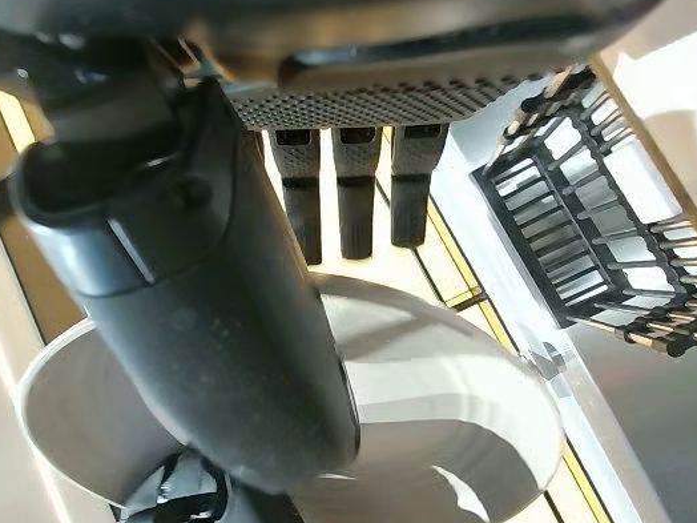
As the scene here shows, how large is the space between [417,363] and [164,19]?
0.130 meters

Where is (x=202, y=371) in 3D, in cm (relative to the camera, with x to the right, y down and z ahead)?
(-2.3, 1.7, 6.1)

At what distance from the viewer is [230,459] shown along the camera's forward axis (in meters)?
0.076

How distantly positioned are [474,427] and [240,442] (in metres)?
0.143

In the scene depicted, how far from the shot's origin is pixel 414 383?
154 mm

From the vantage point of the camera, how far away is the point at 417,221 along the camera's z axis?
6.09 inches

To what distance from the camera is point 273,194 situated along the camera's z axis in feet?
0.206

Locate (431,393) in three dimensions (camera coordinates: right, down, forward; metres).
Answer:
(0.033, 0.052, 0.157)

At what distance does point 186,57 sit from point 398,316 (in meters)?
0.098

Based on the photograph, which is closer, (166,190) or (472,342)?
(166,190)

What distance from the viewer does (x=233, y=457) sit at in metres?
0.076

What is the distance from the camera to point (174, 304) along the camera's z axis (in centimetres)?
5.4

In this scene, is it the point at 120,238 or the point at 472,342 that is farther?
the point at 472,342

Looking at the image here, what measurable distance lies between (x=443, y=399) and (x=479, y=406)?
0.015 meters

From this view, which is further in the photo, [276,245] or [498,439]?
[498,439]

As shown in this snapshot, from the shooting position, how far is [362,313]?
13.2 centimetres

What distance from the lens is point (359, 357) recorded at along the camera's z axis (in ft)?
0.481

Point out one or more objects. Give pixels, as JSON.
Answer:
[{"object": "dark drying rack", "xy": [579, 212]}]
